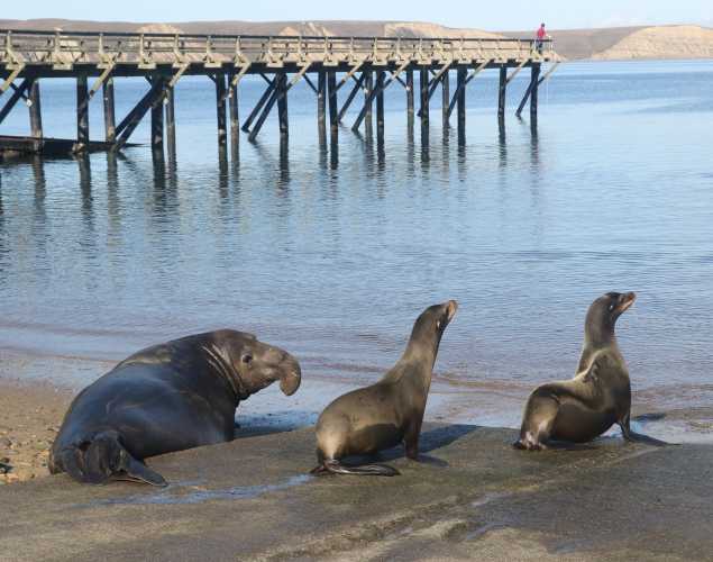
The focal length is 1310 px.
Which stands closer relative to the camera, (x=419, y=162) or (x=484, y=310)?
(x=484, y=310)

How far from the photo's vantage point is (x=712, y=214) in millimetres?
24312

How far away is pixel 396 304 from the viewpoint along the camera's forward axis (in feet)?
51.6

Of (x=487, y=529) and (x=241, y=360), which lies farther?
(x=241, y=360)

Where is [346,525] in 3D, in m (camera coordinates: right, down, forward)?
(-0.04, 1.07, 5.71)

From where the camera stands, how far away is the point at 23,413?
989cm

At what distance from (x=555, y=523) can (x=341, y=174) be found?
2843 centimetres

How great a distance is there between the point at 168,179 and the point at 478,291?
1763 cm

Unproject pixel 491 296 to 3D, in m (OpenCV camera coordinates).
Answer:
(1.66, 0.19, 16.11)

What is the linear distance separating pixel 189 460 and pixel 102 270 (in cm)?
1233

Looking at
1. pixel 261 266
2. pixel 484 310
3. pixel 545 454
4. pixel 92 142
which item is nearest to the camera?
pixel 545 454

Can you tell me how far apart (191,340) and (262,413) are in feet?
4.97

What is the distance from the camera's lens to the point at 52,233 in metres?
23.1

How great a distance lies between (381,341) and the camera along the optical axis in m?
13.4

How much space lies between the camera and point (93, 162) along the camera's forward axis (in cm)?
3647

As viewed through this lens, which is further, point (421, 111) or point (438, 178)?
point (421, 111)

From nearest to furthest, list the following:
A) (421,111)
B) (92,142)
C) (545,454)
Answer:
(545,454)
(92,142)
(421,111)

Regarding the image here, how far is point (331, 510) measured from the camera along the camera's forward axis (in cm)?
596

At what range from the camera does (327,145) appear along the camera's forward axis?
145 ft

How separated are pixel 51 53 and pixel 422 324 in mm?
27978

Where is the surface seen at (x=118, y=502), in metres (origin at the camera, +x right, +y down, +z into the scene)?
(-1.12, 1.04, 6.15)

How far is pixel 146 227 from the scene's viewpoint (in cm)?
2392

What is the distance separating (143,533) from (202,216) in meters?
20.1
